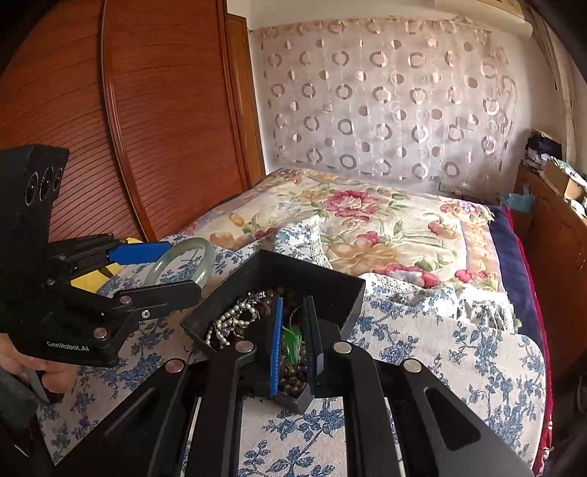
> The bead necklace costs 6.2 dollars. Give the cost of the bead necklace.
6.2 dollars
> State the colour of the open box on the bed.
The open box is black.
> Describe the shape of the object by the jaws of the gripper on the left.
A round ring
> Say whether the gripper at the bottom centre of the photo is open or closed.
It is slightly open, with a gap between its fingertips.
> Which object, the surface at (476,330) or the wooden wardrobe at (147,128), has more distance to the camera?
wooden wardrobe at (147,128)
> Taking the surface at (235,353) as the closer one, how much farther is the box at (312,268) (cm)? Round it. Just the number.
15
